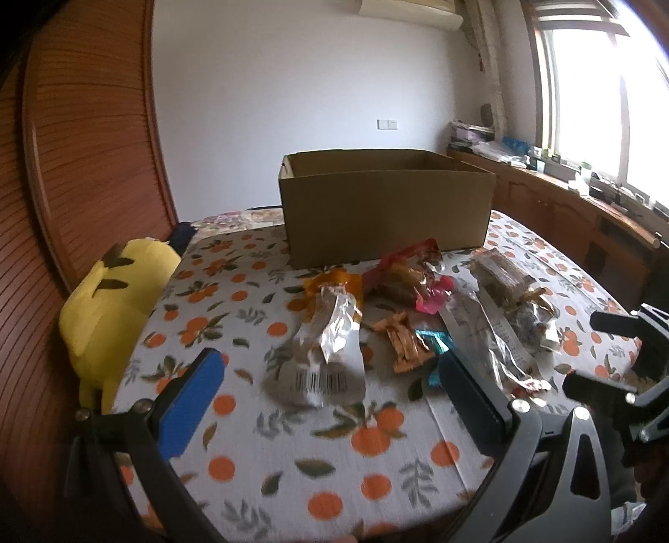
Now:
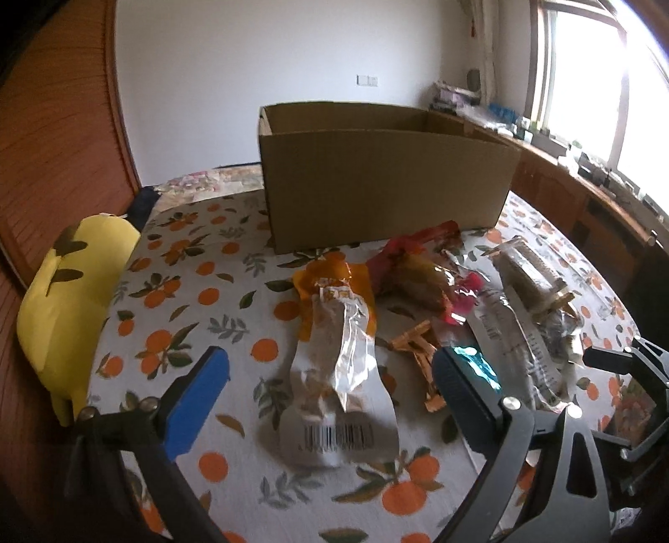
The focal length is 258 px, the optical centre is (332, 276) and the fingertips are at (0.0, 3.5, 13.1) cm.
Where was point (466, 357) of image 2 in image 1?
[435, 338]
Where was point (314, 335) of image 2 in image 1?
[314, 318]
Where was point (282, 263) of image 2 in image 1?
[297, 275]
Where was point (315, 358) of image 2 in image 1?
[311, 331]
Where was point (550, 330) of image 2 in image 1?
[521, 320]
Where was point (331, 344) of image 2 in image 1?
[324, 320]
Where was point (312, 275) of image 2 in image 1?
[318, 281]
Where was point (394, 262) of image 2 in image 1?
[380, 271]
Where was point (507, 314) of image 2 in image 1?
[474, 305]
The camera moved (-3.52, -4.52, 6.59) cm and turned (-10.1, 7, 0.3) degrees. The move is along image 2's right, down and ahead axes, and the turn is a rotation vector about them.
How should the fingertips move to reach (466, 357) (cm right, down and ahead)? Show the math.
Match in image 1: (435, 338)
Lens distortion: too large to triangulate
Estimated depth: about 16.3 cm
Right of the camera: about 9.8 cm
Down from the camera: about 5.9 cm
From the fingertips = (right, down, depth) - fingertips = (9.8, 5.9, 16.3) - (0.0, 3.5, 13.1) = (9.8, 2.4, 3.2) cm
If I closed now, would that point be between the fingertips? no
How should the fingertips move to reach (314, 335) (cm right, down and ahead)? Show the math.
Match in image 1: (314, 318)
Lens distortion: small
Without the rotation = (314, 318) rotated by (10.1, -7, -0.3) degrees = (282, 273)
Parallax in y = 273 - 335 = -62 px
Pixels from centre = 273 - 276 = -3 px
Depth = (focal length * move down - pixels from centre * move ahead) / parallax = (258 * (-4.52) - (-3) * 6.59) / (-62) = (-1166.16 - (-19.77)) / (-62) = -1146.39 / (-62) = 18.5 cm
Right of the camera = (x - centre x) * depth / focal length = (314 - 332) * 18.5 / 258 = -1.3 cm
Down from the camera = (y - centre y) * depth / focal length = (335 - 276) * 18.5 / 258 = 4.2 cm
From the fingertips = (right, down, depth) - fingertips = (-1.3, 4.2, 18.5) - (0.0, 3.5, 13.1) = (-1.3, 0.7, 5.4) cm
If I closed now, would that point be between the fingertips? no
